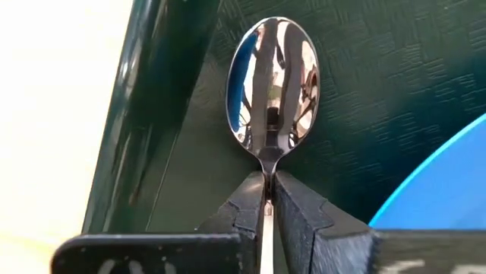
the spoon at (272, 84) distance from fingertips (centimetres)	4
